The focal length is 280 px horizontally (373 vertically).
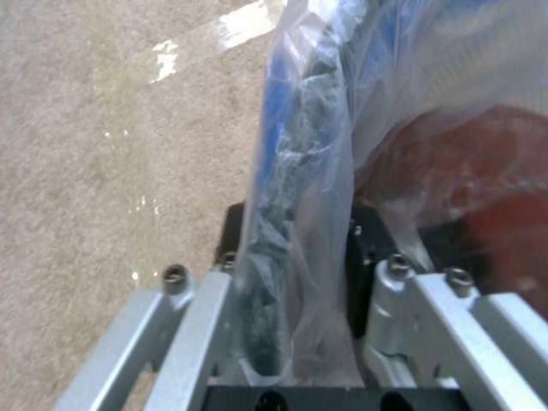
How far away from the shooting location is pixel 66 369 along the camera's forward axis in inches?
11.47

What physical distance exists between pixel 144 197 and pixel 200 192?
6.6cm

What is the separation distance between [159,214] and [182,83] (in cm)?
13.2

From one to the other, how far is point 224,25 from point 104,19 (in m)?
0.17

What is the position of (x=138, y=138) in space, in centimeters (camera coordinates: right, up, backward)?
(-16.8, 6.2, -34.5)

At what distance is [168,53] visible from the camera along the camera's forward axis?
0.37 m

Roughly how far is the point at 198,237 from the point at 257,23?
229 mm

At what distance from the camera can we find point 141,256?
0.32 meters

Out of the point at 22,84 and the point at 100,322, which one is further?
the point at 22,84

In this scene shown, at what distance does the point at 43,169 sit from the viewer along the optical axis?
1.098 ft

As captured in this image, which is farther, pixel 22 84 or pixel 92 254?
pixel 22 84

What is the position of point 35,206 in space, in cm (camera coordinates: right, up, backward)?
(-28.2, -0.1, -32.6)

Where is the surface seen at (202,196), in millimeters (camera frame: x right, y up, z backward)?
(-85, 8, -331)

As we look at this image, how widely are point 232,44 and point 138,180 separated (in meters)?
0.18

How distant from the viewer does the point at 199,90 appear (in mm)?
358

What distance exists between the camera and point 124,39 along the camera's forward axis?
37.3 centimetres

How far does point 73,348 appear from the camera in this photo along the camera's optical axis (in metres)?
0.30

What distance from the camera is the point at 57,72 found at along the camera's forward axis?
14.26 inches

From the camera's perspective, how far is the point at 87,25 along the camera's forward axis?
377mm

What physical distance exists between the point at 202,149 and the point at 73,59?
20.2 centimetres
